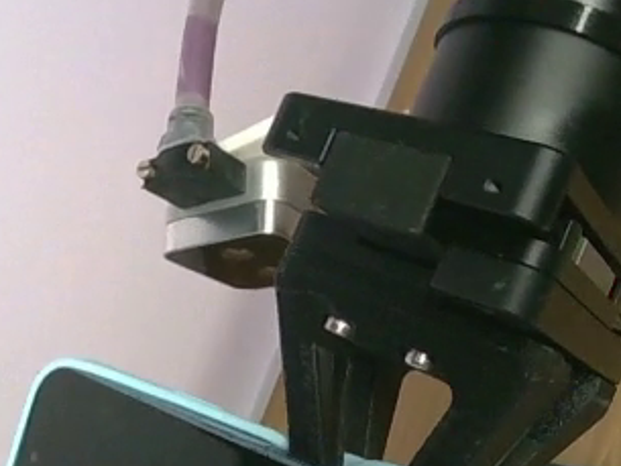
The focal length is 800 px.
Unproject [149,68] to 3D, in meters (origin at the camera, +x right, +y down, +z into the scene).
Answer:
(-0.122, -0.125, 0.620)

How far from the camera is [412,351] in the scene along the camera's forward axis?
157mm

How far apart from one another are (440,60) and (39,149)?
43.8 centimetres

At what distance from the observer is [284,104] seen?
16.5 cm

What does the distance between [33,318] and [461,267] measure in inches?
18.66

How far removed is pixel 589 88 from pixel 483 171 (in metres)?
0.04

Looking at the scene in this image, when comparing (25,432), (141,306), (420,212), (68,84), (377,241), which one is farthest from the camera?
(141,306)

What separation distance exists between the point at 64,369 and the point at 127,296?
38.8 centimetres

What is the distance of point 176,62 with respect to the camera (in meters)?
0.64

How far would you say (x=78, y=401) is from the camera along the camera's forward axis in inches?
8.49

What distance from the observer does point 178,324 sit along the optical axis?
63.4 cm

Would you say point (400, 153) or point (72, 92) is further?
point (72, 92)

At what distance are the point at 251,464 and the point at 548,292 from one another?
0.08 m

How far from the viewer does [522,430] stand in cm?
15.2

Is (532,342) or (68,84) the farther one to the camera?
(68,84)

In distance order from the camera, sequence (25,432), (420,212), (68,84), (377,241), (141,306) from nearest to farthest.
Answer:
(420,212) → (377,241) → (25,432) → (68,84) → (141,306)

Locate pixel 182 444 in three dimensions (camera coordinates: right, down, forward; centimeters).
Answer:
(-3.1, 5.2, 19.2)

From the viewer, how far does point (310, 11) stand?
2.391ft

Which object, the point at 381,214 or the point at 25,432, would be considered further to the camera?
the point at 25,432

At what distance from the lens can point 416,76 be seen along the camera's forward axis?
73.3cm

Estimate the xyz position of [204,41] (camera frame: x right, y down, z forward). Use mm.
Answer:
(-29, -53, 226)

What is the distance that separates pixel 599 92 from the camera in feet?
0.53

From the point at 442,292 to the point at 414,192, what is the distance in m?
0.02
